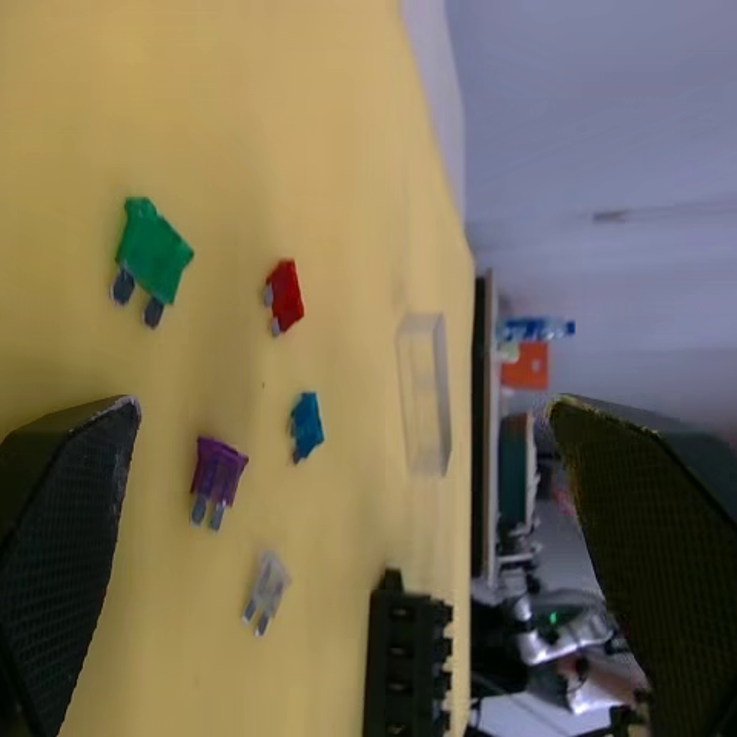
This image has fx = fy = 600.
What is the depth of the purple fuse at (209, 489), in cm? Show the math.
Real size ≈ 1.9 cm
Opposite edges: (198, 523), (225, 443)
Size in the image = √((225 − 198)² + (523 − 443)²) = 84 px
Depth = focal length × real size / size in the image = 600 × 1.9 / 84 = 13.6 cm
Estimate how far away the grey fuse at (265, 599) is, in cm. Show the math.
Real size ≈ 2.3 cm
Opposite edges: (256, 635), (277, 556)
Size in the image = √((277 − 256)² + (635 − 556)²) = 82 px
Depth = focal length × real size / size in the image = 600 × 2.3 / 82 = 16.8 cm
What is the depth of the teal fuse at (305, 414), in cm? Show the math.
Real size ≈ 2.1 cm
Opposite edges: (304, 392), (309, 454)
Size in the image = √((309 − 304)² + (454 − 392)²) = 62 px
Depth = focal length × real size / size in the image = 600 × 2.1 / 62 = 20.3 cm
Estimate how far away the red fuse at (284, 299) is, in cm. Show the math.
Real size ≈ 2.0 cm
Opposite edges: (277, 262), (290, 326)
Size in the image = √((290 − 277)² + (326 − 262)²) = 65 px
Depth = focal length × real size / size in the image = 600 × 2.0 / 65 = 18.5 cm
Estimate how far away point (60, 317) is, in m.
0.097
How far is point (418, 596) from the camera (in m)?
0.290
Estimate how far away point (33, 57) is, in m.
0.092
